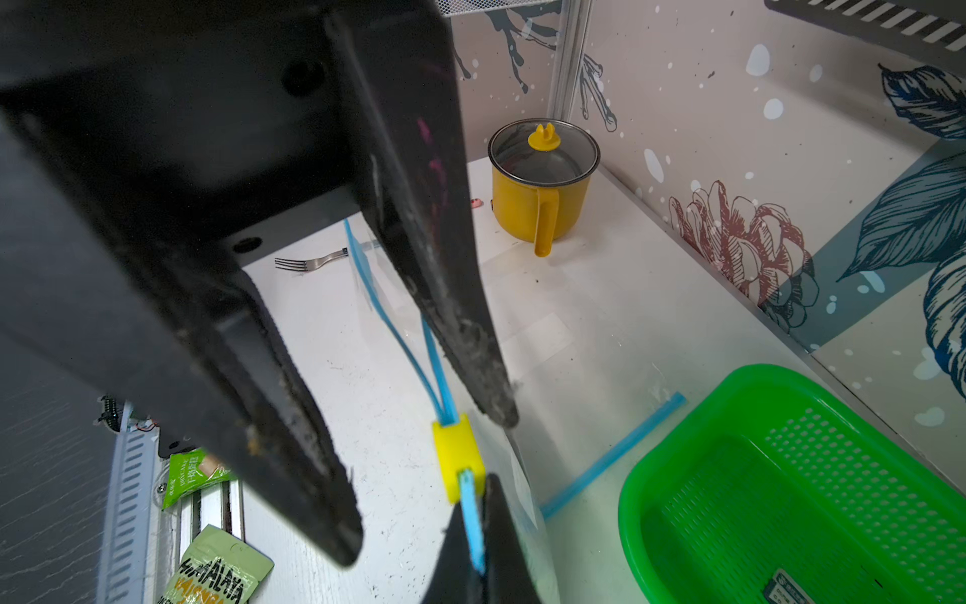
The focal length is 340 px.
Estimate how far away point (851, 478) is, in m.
0.33
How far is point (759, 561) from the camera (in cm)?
33.9
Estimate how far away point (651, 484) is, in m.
0.32
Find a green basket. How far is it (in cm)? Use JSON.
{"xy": [773, 485], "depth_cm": 37.5}
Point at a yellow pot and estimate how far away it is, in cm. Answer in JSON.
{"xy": [545, 160], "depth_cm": 51.0}
